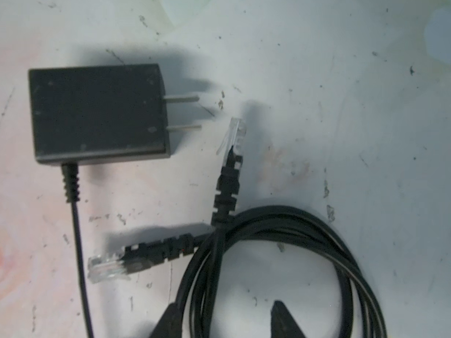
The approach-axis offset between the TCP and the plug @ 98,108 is 4cm.
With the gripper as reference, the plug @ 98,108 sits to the left.
